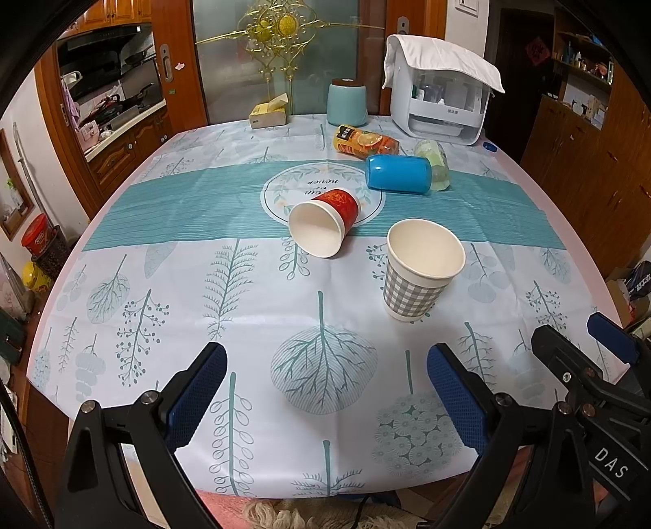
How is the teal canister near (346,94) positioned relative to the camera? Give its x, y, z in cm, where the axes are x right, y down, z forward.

(5.9, -46.8, 52.2)

